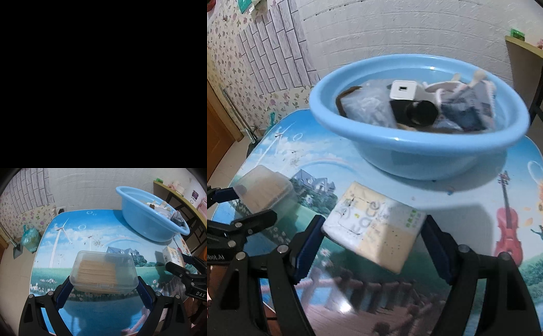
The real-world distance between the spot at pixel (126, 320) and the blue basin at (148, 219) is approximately 19.8 cm.
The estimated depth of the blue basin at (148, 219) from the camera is 13.4 cm.
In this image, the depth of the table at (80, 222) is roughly 21.1 cm.
